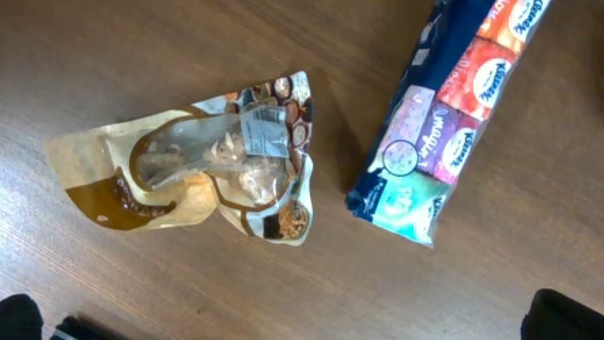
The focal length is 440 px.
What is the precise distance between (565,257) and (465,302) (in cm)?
9.9

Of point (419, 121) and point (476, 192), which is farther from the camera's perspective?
point (476, 192)

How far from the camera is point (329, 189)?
1.297ft

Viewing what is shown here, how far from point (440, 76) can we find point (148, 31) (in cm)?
24.4

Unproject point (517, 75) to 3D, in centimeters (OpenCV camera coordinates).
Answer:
(18.6, -8.2, 37.8)

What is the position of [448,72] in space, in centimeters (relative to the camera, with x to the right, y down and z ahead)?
(10.7, -7.1, 32.0)

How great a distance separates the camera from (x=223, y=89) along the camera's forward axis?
0.38 metres

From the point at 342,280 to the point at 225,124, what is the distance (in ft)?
0.58

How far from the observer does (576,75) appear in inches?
14.83

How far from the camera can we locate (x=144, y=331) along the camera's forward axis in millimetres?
419

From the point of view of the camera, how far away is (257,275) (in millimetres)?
409

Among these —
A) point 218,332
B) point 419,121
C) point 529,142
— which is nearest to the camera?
point 419,121

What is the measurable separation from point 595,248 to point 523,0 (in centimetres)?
23.9

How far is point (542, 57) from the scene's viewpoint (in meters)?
0.38

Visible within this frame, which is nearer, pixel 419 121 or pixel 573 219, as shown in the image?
pixel 419 121

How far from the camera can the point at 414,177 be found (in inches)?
12.97

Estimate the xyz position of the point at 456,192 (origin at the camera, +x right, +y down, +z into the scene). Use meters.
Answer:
(0.138, 0.020, 0.395)

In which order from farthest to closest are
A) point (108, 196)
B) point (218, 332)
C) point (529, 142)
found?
1. point (218, 332)
2. point (529, 142)
3. point (108, 196)

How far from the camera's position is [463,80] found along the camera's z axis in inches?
12.64

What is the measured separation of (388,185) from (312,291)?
140 millimetres

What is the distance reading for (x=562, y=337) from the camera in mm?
83

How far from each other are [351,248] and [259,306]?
102mm

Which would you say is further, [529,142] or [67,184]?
[529,142]
